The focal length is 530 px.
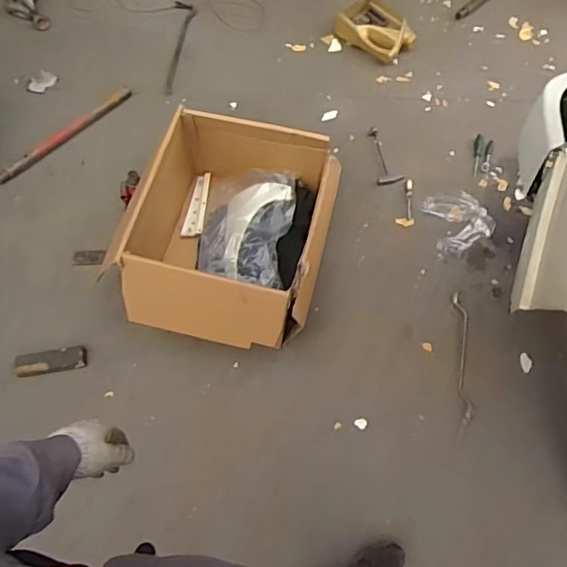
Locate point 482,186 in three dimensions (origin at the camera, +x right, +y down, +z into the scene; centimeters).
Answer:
(71.4, -35.0, 190.8)

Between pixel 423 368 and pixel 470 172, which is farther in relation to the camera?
pixel 470 172

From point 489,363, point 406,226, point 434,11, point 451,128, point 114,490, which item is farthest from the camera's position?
point 434,11

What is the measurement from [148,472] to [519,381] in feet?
3.62

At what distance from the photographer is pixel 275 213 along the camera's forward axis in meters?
1.68

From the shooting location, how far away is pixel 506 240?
1.85 m

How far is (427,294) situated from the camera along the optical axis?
1.71 meters

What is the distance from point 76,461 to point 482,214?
1.54 metres

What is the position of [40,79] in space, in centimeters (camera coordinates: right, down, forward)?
(-93.7, -78.4, 204.2)

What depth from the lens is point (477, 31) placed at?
2241mm

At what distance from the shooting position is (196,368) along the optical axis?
5.101 feet

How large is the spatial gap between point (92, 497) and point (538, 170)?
1.41 meters

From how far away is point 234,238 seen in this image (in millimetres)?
1589

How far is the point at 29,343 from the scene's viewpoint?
155.5cm

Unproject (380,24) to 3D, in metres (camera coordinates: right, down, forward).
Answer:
(0.405, -1.079, 2.207)

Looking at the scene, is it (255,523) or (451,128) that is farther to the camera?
(451,128)

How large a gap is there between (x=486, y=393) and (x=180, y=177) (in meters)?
1.15

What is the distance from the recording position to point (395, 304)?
1699mm

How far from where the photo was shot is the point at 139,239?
4.691 ft

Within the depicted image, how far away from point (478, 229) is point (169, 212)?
102.1cm

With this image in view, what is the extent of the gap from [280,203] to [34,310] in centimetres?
80.0

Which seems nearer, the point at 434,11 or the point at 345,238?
the point at 345,238

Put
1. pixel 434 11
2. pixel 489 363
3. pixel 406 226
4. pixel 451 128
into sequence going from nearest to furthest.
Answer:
pixel 489 363 < pixel 406 226 < pixel 451 128 < pixel 434 11
